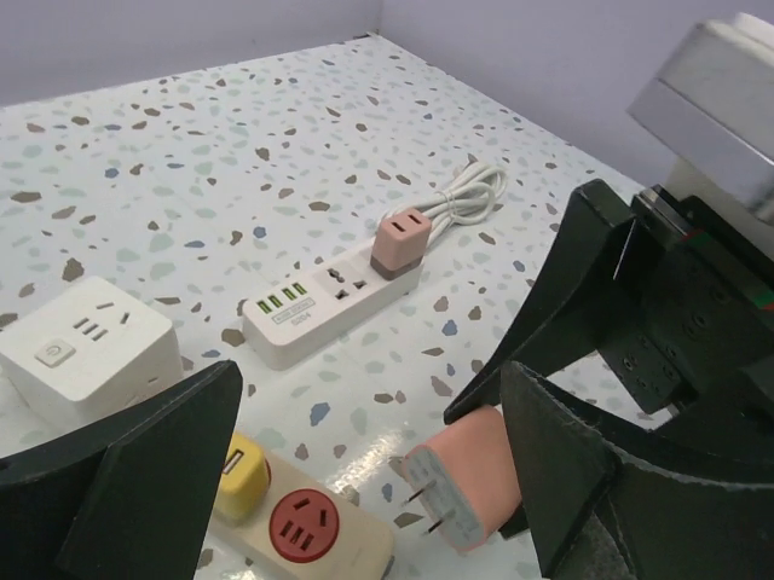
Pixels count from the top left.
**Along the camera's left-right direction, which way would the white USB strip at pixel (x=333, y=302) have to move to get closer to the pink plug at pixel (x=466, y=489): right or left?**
right

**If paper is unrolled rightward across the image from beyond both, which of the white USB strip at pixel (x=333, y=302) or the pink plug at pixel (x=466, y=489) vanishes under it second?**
the pink plug

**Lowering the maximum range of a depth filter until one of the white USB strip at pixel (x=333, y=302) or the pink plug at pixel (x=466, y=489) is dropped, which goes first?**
the white USB strip

